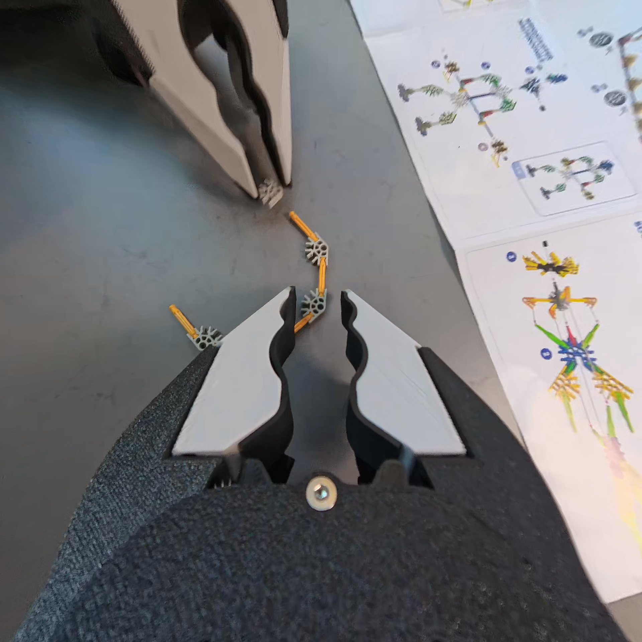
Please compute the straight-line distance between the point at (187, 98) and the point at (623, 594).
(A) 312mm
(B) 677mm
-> (A)
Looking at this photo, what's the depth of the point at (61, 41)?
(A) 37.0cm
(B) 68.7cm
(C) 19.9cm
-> (C)
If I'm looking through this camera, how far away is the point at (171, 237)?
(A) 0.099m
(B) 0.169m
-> (B)
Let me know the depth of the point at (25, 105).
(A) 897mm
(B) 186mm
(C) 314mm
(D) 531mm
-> (B)
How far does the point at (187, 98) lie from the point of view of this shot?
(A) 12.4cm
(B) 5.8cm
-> (A)
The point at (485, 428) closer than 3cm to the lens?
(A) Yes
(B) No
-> (B)
